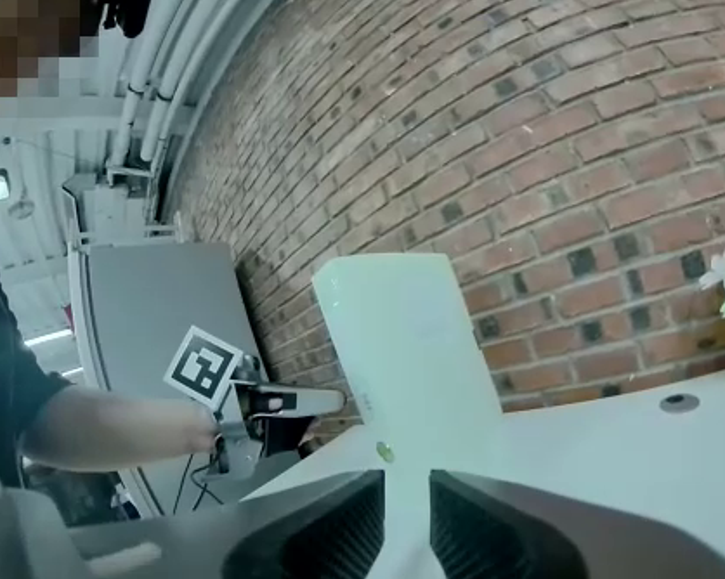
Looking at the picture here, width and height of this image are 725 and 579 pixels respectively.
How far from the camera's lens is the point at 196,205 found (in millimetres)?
1437

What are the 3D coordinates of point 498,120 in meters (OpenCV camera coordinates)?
(0.236, -0.325, 0.422)

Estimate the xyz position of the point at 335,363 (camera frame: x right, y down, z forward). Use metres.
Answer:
(-0.083, 0.214, 0.755)

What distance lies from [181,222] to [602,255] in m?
1.804

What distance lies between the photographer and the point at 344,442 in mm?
585

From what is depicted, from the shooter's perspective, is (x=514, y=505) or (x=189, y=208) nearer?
(x=514, y=505)

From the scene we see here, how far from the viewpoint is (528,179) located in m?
0.398

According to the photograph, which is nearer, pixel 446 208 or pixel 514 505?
pixel 514 505

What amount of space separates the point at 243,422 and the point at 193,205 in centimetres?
166.0

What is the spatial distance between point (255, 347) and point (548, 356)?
90.7 centimetres

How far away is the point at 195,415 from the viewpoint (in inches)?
9.87

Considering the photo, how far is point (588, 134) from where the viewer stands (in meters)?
0.323

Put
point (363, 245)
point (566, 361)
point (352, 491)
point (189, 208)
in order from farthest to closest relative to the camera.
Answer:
point (189, 208) > point (363, 245) > point (566, 361) > point (352, 491)

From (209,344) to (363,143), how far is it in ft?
1.897

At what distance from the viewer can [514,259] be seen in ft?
1.389

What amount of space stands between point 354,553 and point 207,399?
0.219 metres

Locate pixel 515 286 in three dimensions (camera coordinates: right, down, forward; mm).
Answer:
(271, -13, 423)

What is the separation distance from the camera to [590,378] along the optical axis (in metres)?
0.332

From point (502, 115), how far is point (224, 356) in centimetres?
57.6

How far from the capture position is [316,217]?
0.754 metres

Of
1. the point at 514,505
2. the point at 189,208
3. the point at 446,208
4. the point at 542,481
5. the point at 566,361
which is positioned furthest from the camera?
the point at 189,208

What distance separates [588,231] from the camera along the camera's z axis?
1.109 ft

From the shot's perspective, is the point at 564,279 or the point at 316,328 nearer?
the point at 564,279
